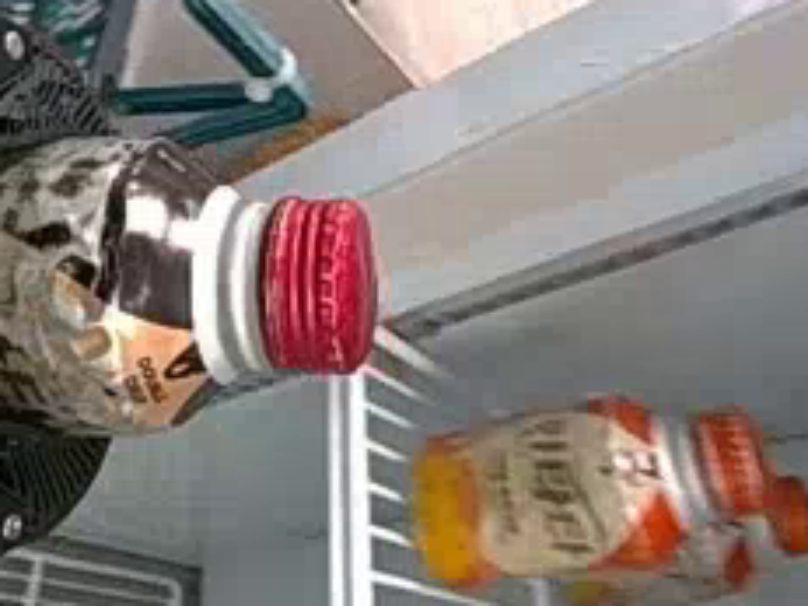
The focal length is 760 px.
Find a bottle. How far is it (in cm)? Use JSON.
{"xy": [57, 285], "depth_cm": 13.3}
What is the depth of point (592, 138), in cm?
25.6
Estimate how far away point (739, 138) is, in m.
0.26
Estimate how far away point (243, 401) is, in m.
0.42
